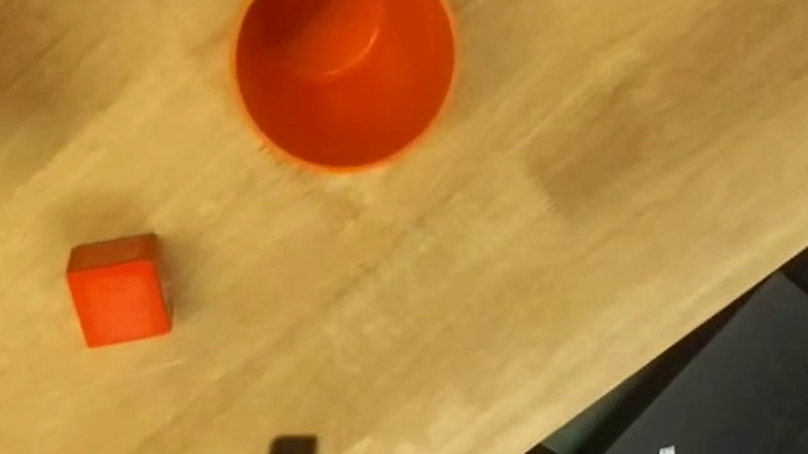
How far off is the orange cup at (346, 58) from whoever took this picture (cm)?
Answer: Roughly 41.2 centimeters from the viewpoint.
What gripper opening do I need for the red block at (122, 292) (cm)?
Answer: Something like 3.8 centimeters.
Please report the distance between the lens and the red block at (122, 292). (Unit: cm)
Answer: Close to 41.8 centimeters.
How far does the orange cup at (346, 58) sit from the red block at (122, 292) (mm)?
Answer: Straight line: 135 millimeters.
